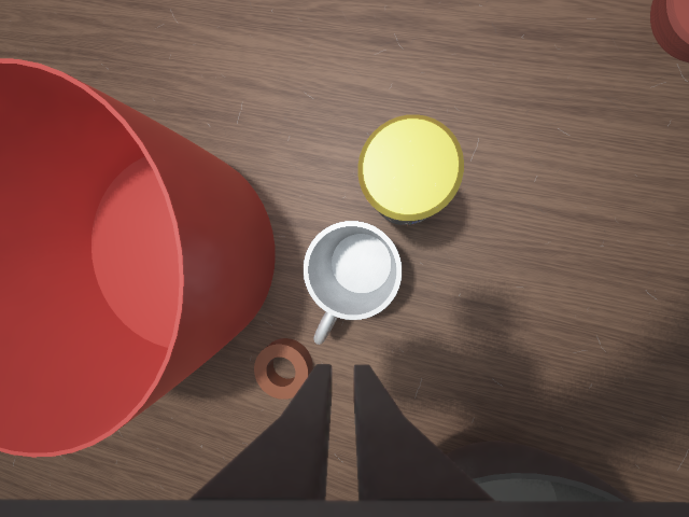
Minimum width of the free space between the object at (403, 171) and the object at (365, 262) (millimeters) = 11
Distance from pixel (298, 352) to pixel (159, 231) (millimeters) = 207
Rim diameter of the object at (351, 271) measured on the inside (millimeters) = 74
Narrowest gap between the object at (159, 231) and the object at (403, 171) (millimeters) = 102
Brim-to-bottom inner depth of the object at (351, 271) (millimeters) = 66
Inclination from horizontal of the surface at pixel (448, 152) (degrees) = 0
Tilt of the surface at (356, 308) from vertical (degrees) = 5
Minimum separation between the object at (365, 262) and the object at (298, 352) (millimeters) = 35
